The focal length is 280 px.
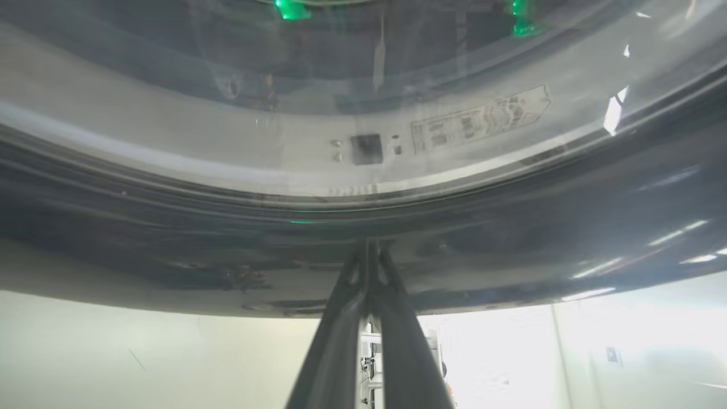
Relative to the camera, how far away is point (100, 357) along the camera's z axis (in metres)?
0.402

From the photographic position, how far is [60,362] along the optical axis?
0.343m
